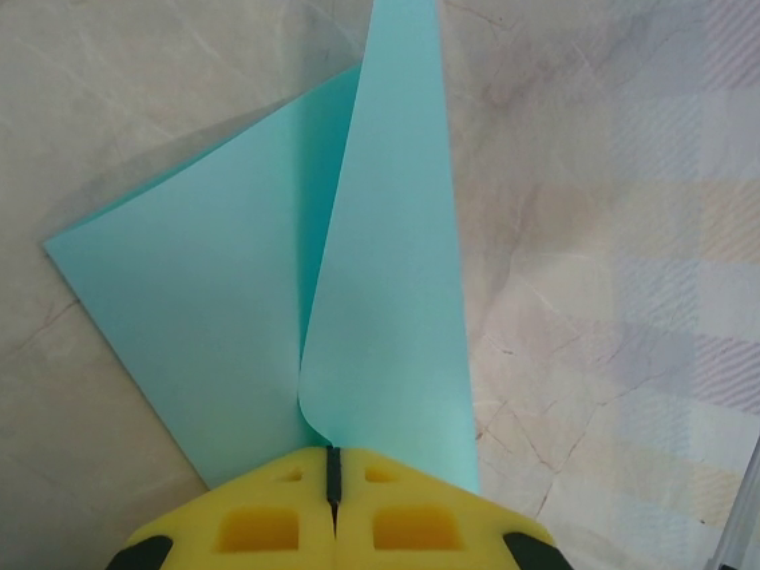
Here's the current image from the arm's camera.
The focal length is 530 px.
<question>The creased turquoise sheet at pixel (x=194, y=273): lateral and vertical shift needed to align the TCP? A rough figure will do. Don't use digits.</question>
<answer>left: twenty millimetres and up: forty millimetres</answer>
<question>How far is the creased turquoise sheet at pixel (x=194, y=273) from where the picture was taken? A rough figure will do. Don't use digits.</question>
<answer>seventy-five millimetres</answer>
